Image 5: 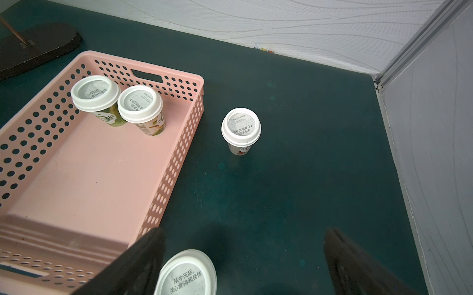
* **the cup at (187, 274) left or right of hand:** Left
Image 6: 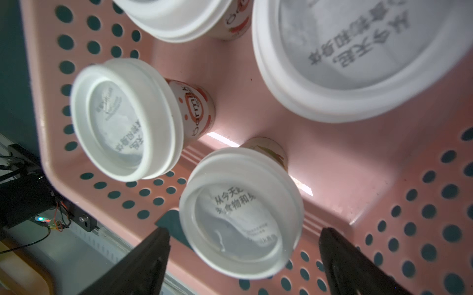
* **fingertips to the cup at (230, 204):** 24 mm
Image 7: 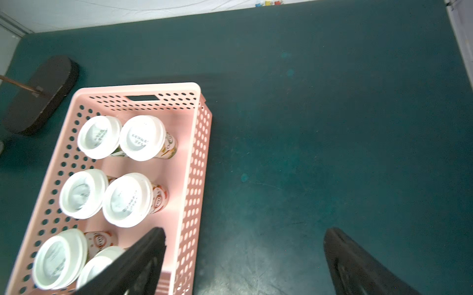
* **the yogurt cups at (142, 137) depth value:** 276 mm
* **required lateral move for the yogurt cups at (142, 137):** Left
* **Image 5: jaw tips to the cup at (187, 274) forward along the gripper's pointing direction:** 50 mm
